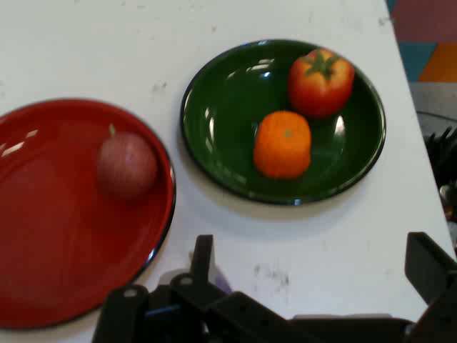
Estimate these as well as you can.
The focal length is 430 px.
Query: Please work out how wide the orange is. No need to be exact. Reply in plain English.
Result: The orange is roughly 57 mm across.
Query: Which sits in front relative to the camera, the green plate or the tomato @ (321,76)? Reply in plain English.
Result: When the green plate and the tomato @ (321,76) are compared by distance to the camera, the closer is the tomato.
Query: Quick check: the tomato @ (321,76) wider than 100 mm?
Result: No.
